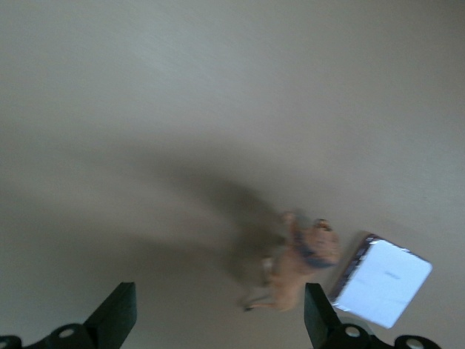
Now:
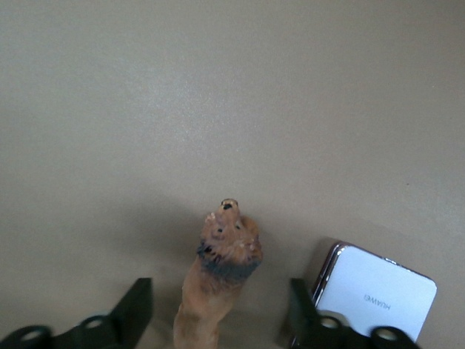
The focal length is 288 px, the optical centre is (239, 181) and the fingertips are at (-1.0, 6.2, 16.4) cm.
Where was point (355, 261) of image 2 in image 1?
[382, 250]
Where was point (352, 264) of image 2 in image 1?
[379, 251]
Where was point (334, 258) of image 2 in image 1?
[369, 247]
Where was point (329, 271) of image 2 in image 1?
[365, 255]
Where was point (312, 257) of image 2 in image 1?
[352, 242]
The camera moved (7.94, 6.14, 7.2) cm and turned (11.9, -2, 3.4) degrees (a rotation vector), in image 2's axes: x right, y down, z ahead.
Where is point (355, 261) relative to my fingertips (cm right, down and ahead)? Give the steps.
Match in image 1: (382, 250)
Lens distortion: small
Corrected for the turn = (382, 250) rotated by (-11.9, 2, -3.4) degrees = (412, 310)
Disparity in x = 412 - 355 = 57 px
Pixels from centre = 412 - 239 = 173 px
Depth = (focal length · move right - pixels from centre · move ahead) / disparity = (288 · 7.94 - 173 · 7.2) / 57 = (2286.72 - 1245.6) / 57 = 1041.12 / 57 = 18.3 cm
Right of the camera ≈ 7.4 cm
Down from the camera ≈ 5.2 cm
From the fingertips = (right, down, depth) - fingertips = (7.4, 5.2, 18.3) - (-1.0, 6.2, 16.4) = (8.4, -1.0, 1.9) cm
Is that point where the fingertips would close? no
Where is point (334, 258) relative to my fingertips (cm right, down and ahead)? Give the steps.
Match in image 1: (369, 247)
Lens distortion: small
Corrected for the turn = (369, 247) rotated by (-11.9, 2, -3.4) degrees = (397, 307)
Disparity in x = 397 - 334 = 63 px
Pixels from centre = 397 - 239 = 158 px
Depth = (focal length · move right - pixels from centre · move ahead) / disparity = (288 · 7.94 - 158 · 7.2) / 63 = (2286.72 - 1137.6) / 63 = 1149.12 / 63 = 18.2 cm
Right of the camera = (x - centre x) · depth / focal length = (334 - 239) · 18.2 / 288 = 6.0 cm
Down from the camera = (y - centre y) · depth / focal length = (258 - 181) · 18.2 / 288 = 4.9 cm
From the fingertips = (right, down, depth) - fingertips = (6.0, 4.9, 18.2) - (-1.0, 6.2, 16.4) = (7.0, -1.3, 1.8) cm
Is that point where the fingertips would close? no
